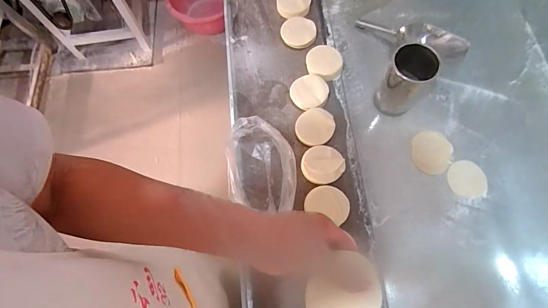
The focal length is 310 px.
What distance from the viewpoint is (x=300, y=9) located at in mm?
836

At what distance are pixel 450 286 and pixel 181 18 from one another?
1.806 m

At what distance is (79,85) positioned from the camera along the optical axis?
178.4cm

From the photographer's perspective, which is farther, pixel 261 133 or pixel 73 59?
pixel 73 59

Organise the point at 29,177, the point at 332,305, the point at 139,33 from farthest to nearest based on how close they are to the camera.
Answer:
the point at 139,33, the point at 332,305, the point at 29,177

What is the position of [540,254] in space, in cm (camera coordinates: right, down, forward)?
(55.0, 20.8, 64.1)

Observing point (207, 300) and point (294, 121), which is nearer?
point (207, 300)

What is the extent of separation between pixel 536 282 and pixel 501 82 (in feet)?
1.544

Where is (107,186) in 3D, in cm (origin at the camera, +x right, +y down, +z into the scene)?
(-18.8, 3.6, 35.1)

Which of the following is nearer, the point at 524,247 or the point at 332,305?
the point at 332,305

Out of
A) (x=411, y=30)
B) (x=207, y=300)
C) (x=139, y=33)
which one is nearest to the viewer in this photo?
(x=207, y=300)

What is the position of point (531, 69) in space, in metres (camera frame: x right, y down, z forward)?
(0.656, -0.216, 0.793)

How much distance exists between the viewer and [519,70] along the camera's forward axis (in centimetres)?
79.4

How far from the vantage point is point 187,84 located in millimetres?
1840

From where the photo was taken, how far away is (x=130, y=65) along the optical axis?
5.902 ft

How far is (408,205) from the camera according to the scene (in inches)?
26.71

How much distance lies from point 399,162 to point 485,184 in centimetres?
19.0

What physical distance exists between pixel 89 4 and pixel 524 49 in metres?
1.750

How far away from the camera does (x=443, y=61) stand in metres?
0.788

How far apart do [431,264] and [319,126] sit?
1.200 ft

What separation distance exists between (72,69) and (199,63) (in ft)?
2.412

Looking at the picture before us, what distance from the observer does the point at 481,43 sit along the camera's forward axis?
2.710 feet

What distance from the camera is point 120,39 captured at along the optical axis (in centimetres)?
177.6
